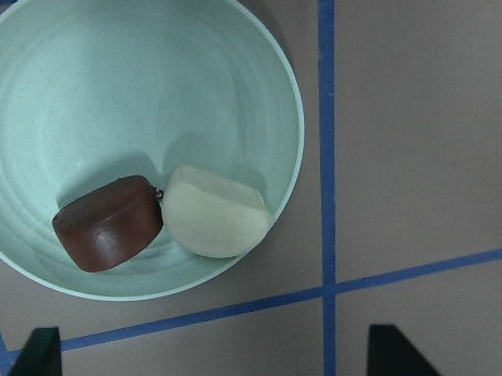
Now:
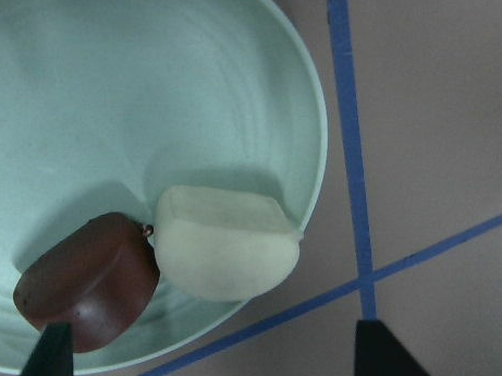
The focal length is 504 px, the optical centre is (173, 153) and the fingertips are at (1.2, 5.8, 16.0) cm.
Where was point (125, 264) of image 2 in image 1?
[139, 207]
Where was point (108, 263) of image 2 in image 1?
[125, 205]
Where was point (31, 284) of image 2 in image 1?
[67, 212]
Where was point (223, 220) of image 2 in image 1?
[216, 190]
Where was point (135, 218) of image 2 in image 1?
[152, 184]
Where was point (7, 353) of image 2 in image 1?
[36, 266]
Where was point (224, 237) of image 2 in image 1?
[214, 201]
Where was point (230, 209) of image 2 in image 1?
[222, 186]
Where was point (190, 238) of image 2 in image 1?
[189, 197]
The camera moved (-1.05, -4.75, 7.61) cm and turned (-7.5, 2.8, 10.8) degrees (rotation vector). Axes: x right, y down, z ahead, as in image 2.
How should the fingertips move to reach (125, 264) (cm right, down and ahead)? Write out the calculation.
Same point in image 1: (139, 207)
Lens distortion: small
Corrected for the turn = (139, 207) rotated by (7.5, -2.8, -10.8) degrees = (119, 149)
Shift in y = 149 - 264 = -115 px
Pixels from centre = 149 - 153 = -4 px
Depth = (focal length × move down - pixels from centre × move ahead) / shift = (504 × (-4.75) - (-4) × 7.61) / (-115) = (-2394 - (-30.44)) / (-115) = -2363.56 / (-115) = 20.6 cm
Right of the camera = (x - centre x) × depth / focal length = (125 - 173) × 20.6 / 504 = -2.0 cm
Down from the camera = (y - centre y) × depth / focal length = (264 - 153) × 20.6 / 504 = 4.5 cm
Offset = (right, down, depth) - fingertips = (-2.0, 4.5, 20.6) - (1.2, 5.8, 16.0) = (-3.2, -1.3, 4.6) cm
Between the fingers? no
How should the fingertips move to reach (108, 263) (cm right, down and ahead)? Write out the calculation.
Same point in image 1: (125, 205)
Lens distortion: small
Corrected for the turn = (125, 205) rotated by (7.5, -2.8, -10.8) degrees = (105, 150)
Shift in y = 150 - 263 = -113 px
Pixels from centre = 150 - 153 = -3 px
Depth = (focal length × move down - pixels from centre × move ahead) / shift = (504 × (-4.75) - (-3) × 7.61) / (-113) = (-2394 - (-22.83)) / (-113) = -2371.17 / (-113) = 21.0 cm
Right of the camera = (x - centre x) × depth / focal length = (108 - 173) × 21.0 / 504 = -2.7 cm
Down from the camera = (y - centre y) × depth / focal length = (263 - 153) × 21.0 / 504 = 4.6 cm
Offset = (right, down, depth) - fingertips = (-2.7, 4.6, 21.0) - (1.2, 5.8, 16.0) = (-3.9, -1.2, 5.0) cm
Between the fingers? no
